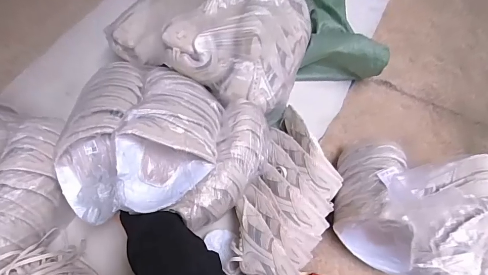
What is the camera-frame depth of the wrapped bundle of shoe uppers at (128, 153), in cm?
69.1
